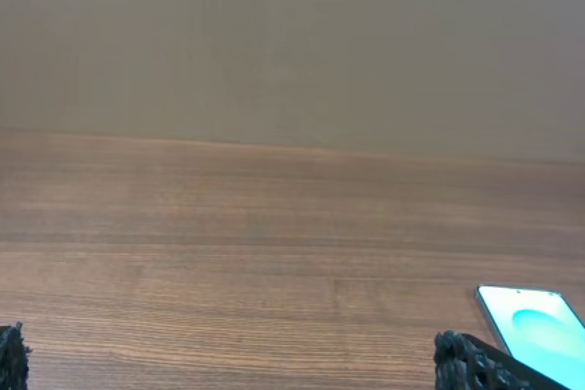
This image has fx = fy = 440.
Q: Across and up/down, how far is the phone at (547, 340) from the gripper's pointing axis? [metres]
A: Right 0.227 metres, down 0.165 metres.
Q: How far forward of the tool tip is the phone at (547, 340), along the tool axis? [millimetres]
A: ~173 millimetres.
